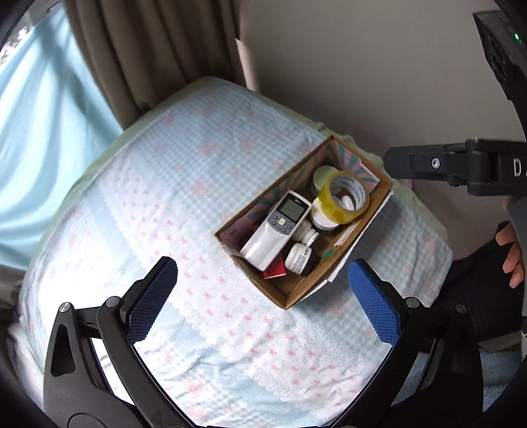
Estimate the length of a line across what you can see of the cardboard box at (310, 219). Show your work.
Actual size ~ 17.8 cm
Edges: (276, 180), (343, 255)
Size in the image = sqrt((343 - 276)**2 + (255 - 180)**2) = 101 px
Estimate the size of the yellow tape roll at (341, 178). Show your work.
Actual size ~ 9.1 cm
Edges: (327, 177), (357, 217)
Size in the image = sqrt((357 - 327)**2 + (217 - 177)**2) = 50 px
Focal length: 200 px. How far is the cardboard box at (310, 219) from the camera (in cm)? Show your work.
Depth = focal length * actual size / size in the image = 200 * 17.8 / 101 = 35.2 cm
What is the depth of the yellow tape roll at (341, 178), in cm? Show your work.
Depth = focal length * actual size / size in the image = 200 * 9.1 / 50 = 36.4 cm
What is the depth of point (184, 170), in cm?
49.9
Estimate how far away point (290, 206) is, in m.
0.380
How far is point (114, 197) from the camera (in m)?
0.477
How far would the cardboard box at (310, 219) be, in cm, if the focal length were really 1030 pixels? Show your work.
Depth = focal length * actual size / size in the image = 1030 * 17.8 / 101 = 181.5 cm
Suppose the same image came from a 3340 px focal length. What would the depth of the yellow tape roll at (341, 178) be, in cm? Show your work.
Depth = focal length * actual size / size in the image = 3340 * 9.1 / 50 = 607.9 cm
